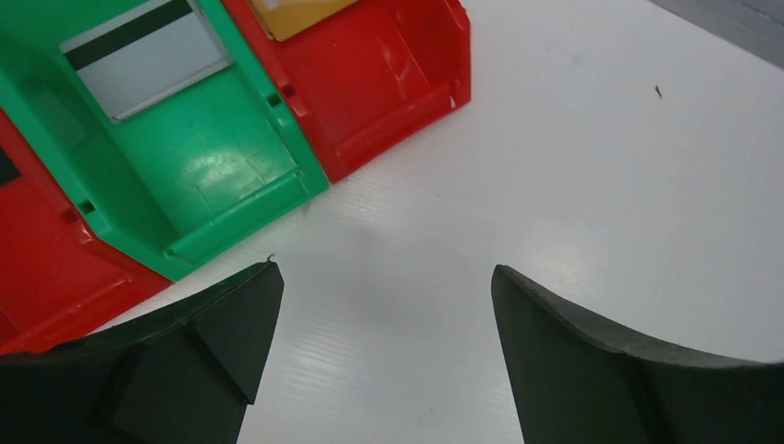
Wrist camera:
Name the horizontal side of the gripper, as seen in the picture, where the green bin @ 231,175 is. left
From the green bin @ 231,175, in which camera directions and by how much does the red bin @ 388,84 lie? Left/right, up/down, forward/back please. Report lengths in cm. right by 11.3 centimeters, up by 7.2 centimeters, forward by 2.0 centimeters
